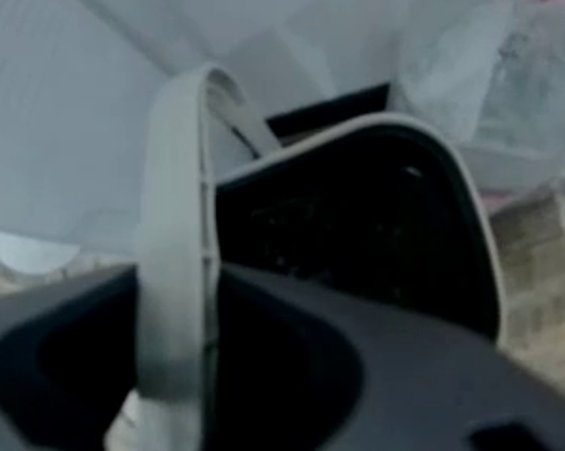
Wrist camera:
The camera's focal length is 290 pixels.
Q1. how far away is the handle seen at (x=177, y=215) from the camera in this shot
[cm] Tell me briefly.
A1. In camera coordinates, the handle seen at (x=177, y=215) has a depth of 9.6 centimeters.

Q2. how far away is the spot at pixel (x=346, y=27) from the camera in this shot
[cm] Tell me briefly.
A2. In camera coordinates, the spot at pixel (x=346, y=27) has a depth of 35.1 centimeters.

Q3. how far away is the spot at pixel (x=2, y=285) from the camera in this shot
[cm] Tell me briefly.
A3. In camera coordinates, the spot at pixel (x=2, y=285) has a depth of 91.3 centimeters.

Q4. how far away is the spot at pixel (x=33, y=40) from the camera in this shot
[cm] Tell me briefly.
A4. In camera coordinates, the spot at pixel (x=33, y=40) has a depth of 15.6 centimeters.

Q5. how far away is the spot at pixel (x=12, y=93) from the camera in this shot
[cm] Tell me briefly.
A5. In camera coordinates, the spot at pixel (x=12, y=93) has a depth of 15.2 centimeters.

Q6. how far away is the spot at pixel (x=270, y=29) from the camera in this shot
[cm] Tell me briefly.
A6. In camera coordinates, the spot at pixel (x=270, y=29) has a depth of 33.1 centimeters.

